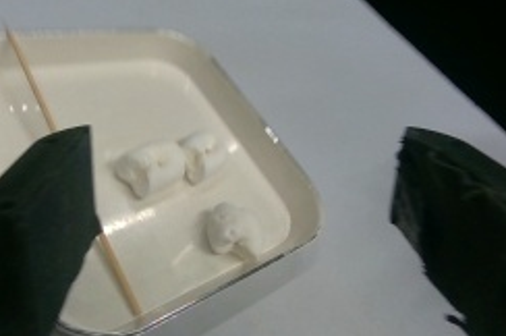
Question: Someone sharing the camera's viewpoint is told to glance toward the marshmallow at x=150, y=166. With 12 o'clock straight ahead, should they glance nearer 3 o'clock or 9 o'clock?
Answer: 9 o'clock

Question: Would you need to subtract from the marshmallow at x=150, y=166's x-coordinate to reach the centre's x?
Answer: no

